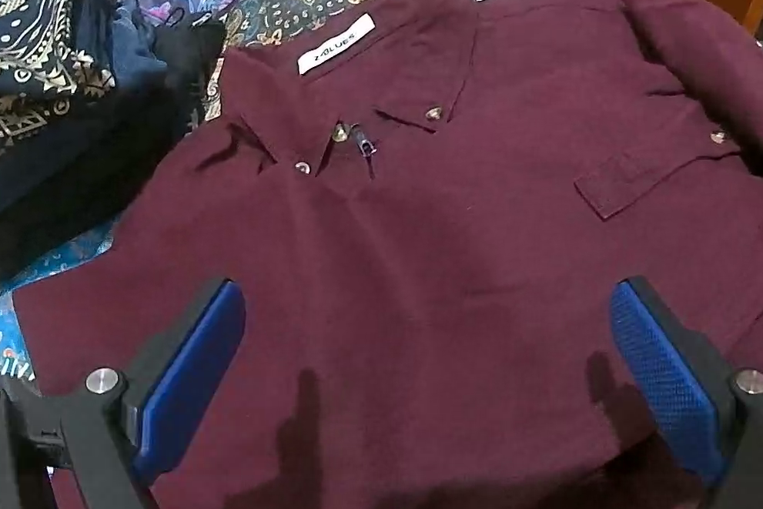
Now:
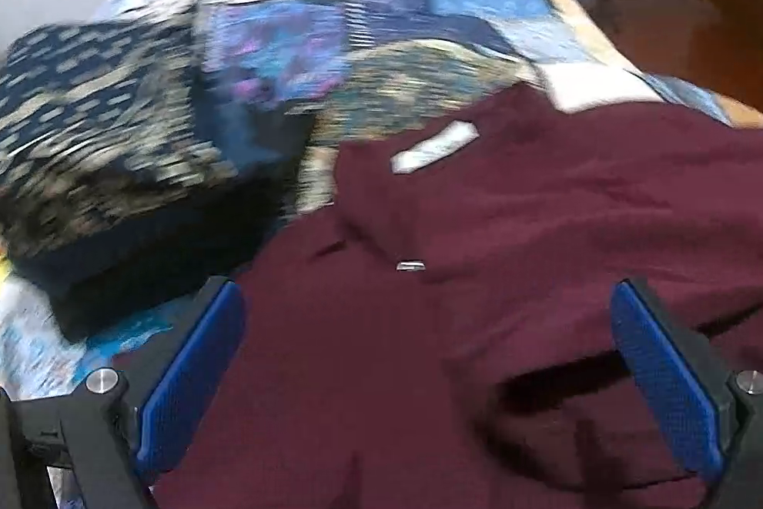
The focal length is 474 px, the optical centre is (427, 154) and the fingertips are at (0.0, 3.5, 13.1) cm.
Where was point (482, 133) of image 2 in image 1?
[383, 25]
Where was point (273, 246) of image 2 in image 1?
[171, 160]
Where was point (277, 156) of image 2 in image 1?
[166, 65]
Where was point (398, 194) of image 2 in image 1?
[295, 95]
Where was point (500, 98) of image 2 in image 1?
out of view
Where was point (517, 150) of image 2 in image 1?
[422, 40]
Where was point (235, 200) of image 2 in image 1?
[141, 119]
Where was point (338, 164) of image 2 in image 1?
[229, 66]
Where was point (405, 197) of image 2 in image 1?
[302, 97]
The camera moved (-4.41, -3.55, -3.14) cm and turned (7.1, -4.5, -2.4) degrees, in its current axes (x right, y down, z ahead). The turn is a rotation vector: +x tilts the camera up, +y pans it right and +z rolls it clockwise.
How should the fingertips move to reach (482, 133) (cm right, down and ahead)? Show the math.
Match in image 1: (383, 25)
Lens distortion: small
With the camera's turn undone = (383, 25) rotated by (-7.1, 4.5, 2.4) degrees = (425, 86)
Parallax in x = 425 - 482 = -57 px
Pixels from centre = 425 - 427 = -2 px
Depth = (focal length * move right - pixels from centre * move ahead) / parallax = (474 * (-4.41) - (-2) * (-3.14)) / (-57) = (-2090.34 - 6.28) / (-57) = -2096.62 / (-57) = 36.8 cm
Right of the camera = (x - centre x) * depth / focal length = (482 - 427) * 36.8 / 474 = 4.3 cm
Down from the camera = (y - centre y) * depth / focal length = (133 - 154) * 36.8 / 474 = -1.6 cm
From the fingertips = (right, down, depth) - fingertips = (4.3, -1.6, 36.8) - (0.0, 3.5, 13.1) = (4.3, -5.1, 23.7) cm
If I closed now, would that point be between the fingertips? no
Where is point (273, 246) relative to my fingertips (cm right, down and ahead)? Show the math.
Match in image 1: (171, 160)
Lens distortion: too large to triangulate
Depth ~ 33.6 cm
Right of the camera ~ -11.5 cm
Down from the camera ~ 6.9 cm
From the fingertips = (right, down, depth) - fingertips = (-11.5, 6.9, 33.6) - (0.0, 3.5, 13.1) = (-11.5, 3.4, 20.5) cm
If I closed now, would that point be between the fingertips? no
